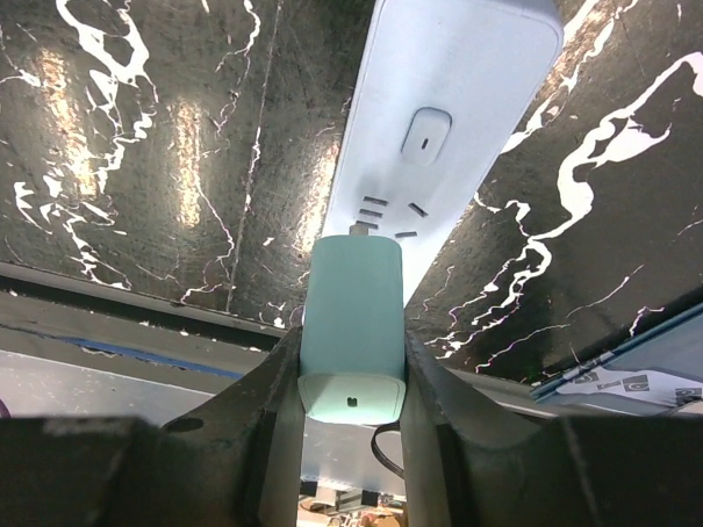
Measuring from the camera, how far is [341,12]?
0.423 ft

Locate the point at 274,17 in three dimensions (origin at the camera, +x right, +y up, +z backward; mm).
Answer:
(-22, 71, -133)

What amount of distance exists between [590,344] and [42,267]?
33.1cm

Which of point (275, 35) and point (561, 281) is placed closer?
point (275, 35)

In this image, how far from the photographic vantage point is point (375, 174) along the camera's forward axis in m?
0.140

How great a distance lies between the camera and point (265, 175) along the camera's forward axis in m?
0.186

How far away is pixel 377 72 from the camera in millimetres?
113

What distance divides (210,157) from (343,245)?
3.25 inches

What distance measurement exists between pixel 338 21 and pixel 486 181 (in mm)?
79

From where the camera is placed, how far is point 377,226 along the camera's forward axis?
0.160m

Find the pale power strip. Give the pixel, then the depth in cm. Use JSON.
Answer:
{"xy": [446, 95], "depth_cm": 11.5}

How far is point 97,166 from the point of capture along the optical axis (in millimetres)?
194

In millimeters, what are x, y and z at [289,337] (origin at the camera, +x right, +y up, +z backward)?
(-17, -21, -127)

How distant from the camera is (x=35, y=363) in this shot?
415mm

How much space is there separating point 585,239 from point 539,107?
0.244 ft

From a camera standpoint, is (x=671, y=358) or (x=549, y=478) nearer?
(x=549, y=478)

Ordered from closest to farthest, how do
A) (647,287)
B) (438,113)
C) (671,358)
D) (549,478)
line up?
(549,478) < (438,113) < (647,287) < (671,358)

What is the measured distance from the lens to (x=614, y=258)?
0.202m
